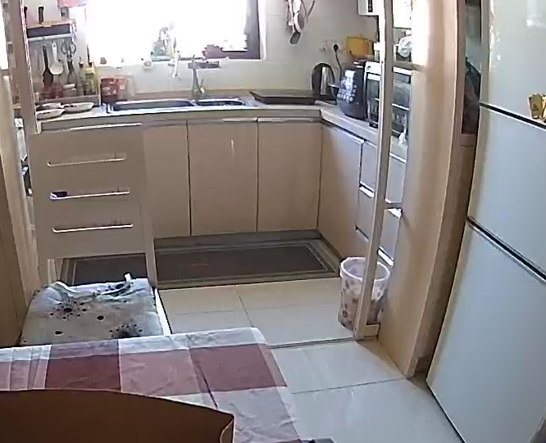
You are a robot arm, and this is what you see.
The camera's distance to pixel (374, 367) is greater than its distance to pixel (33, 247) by 0.46 m.
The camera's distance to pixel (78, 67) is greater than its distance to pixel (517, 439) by 1.43 m.
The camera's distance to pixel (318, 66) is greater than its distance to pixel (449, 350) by 1.49 m.
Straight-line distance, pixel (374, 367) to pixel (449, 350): 0.36 m.
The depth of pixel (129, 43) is 2.88 m.
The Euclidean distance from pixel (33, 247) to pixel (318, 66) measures 2.28 m.
